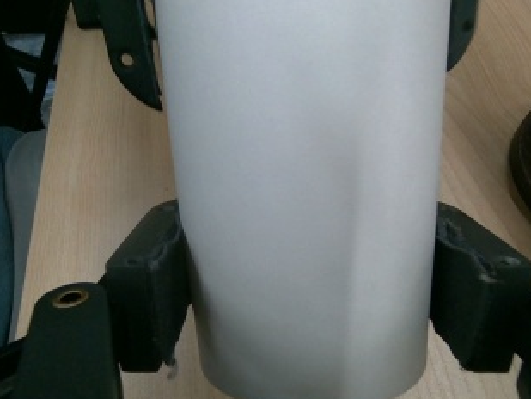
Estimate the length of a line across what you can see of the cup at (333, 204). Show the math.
Real size ~ 5.2 cm
Edges: (179, 204), (435, 204)
Apparent size = 435 - 179 = 256 px
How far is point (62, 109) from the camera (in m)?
0.250
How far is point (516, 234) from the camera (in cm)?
17.3
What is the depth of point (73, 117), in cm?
24.5
